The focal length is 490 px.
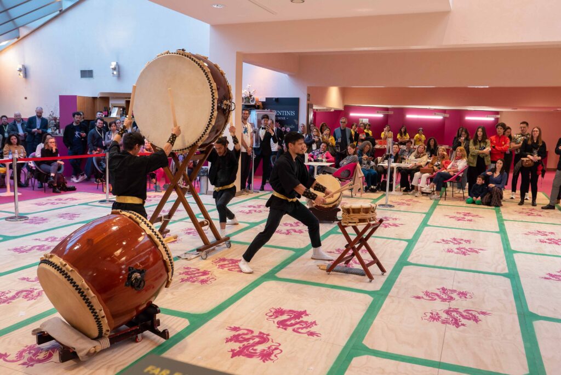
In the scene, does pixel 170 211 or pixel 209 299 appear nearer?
pixel 209 299

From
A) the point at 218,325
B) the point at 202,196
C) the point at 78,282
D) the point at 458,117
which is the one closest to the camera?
the point at 78,282

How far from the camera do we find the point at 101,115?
12461 mm

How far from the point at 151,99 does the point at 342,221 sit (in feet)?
7.48

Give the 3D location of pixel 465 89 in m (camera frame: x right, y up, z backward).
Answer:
(5.85, 3.09, -15.37)

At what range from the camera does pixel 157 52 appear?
14727mm

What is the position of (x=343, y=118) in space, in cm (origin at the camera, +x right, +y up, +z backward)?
(157, 173, -1218)

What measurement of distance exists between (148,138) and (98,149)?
6.81 meters

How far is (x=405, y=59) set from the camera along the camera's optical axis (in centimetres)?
1202

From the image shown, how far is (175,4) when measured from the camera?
26.0 feet

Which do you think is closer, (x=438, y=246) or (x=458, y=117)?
(x=438, y=246)

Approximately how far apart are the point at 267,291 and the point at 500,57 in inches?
363

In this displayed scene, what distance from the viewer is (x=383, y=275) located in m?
4.93

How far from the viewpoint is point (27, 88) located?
16.7m

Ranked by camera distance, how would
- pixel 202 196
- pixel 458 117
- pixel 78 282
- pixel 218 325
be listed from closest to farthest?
1. pixel 78 282
2. pixel 218 325
3. pixel 202 196
4. pixel 458 117

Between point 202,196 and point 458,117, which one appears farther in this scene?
point 458,117

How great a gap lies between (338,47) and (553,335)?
624 centimetres

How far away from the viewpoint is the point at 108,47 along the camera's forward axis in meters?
15.3

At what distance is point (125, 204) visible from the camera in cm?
425

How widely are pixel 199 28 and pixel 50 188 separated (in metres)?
6.31

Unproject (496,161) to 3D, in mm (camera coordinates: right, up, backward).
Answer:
(4617, 550, -10406)

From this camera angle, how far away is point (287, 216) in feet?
25.9

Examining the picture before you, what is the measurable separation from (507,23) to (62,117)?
12738 mm
